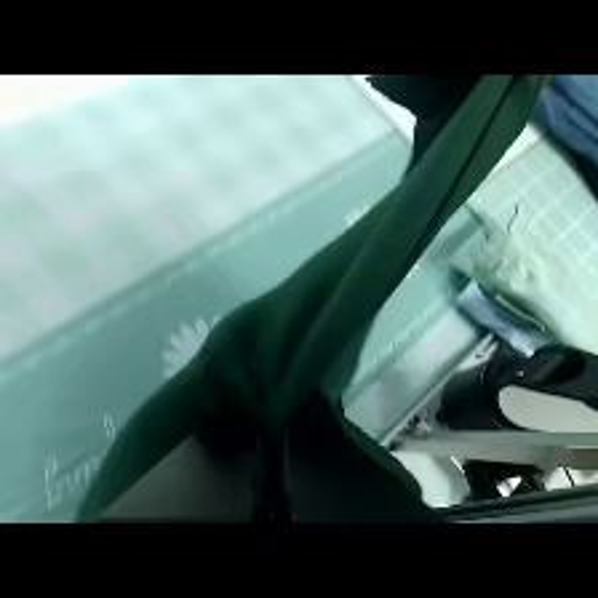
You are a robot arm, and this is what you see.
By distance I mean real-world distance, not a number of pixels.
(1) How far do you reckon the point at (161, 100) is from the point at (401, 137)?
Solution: about 35.5cm
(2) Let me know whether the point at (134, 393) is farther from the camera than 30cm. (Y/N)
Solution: Y
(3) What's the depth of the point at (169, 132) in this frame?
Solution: about 79.0cm
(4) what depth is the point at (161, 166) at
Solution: about 76.4cm
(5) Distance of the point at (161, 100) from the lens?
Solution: about 80.7cm
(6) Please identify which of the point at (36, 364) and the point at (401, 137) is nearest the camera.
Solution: the point at (36, 364)
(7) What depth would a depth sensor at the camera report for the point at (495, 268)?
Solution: about 86.2cm
